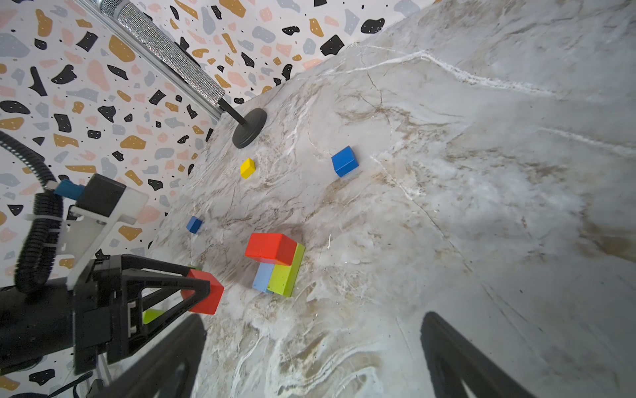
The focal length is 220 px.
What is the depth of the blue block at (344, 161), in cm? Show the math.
Real size ≈ 3.1 cm
Opposite edges: (334, 168), (354, 155)
Size in the image = √((354 − 334)² + (168 − 155)²) = 24 px
Depth = focal length × real size / size in the image = 220 × 3.1 / 24 = 28.4 cm
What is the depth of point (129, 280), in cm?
19.0
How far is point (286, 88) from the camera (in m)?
0.576
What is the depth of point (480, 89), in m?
0.245
